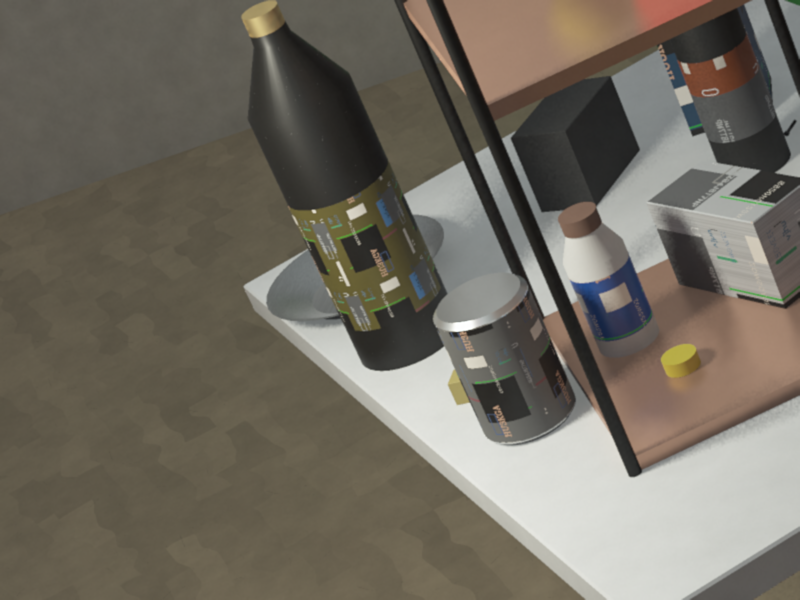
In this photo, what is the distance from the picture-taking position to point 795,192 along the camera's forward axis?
1951 mm

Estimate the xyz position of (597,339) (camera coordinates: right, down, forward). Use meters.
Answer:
(0.148, 0.030, 2.005)

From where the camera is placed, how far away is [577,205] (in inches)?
77.99

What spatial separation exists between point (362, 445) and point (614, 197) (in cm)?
163.6

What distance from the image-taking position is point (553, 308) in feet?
7.014

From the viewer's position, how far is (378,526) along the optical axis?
3.644 m

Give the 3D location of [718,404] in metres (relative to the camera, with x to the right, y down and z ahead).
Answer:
(0.225, 0.074, 1.886)

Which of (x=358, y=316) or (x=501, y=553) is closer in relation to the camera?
(x=358, y=316)

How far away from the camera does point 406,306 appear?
2.129m

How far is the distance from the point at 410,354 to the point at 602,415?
254mm

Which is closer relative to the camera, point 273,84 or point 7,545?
point 273,84

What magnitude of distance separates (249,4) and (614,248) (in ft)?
10.226

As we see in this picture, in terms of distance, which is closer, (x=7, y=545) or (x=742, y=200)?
(x=742, y=200)

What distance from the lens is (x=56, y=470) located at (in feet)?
13.723

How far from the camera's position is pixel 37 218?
516.4 centimetres

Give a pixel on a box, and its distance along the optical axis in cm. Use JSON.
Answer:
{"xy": [733, 232], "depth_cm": 195.9}

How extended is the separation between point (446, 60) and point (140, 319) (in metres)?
2.760

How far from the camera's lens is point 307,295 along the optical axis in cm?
232.6
